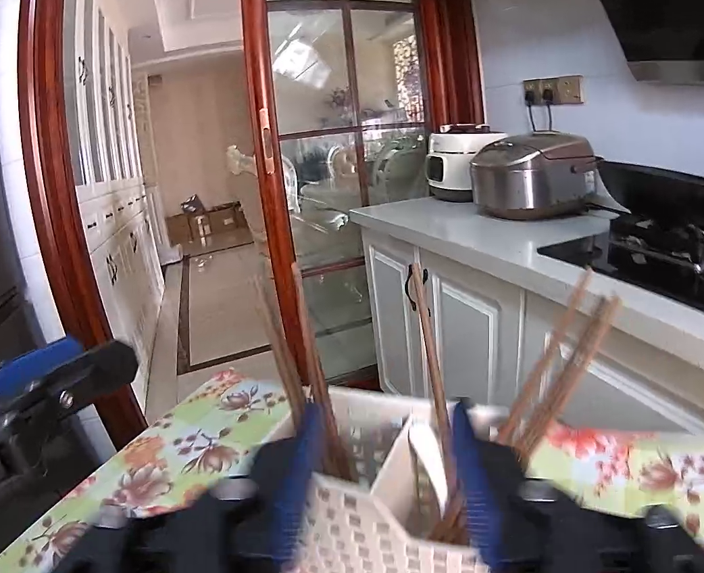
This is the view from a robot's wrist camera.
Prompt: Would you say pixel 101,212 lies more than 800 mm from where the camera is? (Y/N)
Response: Y

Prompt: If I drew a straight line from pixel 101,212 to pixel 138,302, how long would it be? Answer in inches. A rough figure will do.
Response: 29 in

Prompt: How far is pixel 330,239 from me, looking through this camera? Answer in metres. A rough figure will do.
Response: 1.55 m

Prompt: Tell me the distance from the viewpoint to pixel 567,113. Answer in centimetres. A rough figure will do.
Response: 109 cm

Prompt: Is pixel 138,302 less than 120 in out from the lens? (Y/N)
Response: Y

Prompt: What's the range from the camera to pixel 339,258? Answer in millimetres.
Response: 1580 mm

